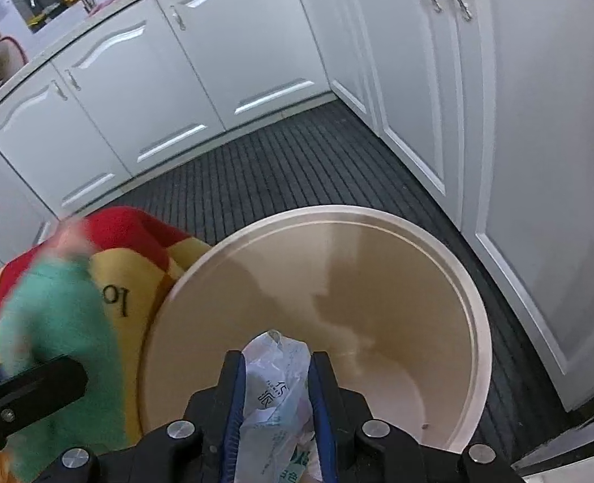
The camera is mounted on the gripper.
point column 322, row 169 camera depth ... 110.2 centimetres
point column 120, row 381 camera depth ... 19.2 centimetres
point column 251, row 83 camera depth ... 126.0 centimetres
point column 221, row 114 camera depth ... 132.1 centimetres
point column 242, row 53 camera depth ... 116.5 centimetres
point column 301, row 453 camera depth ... 9.7 centimetres
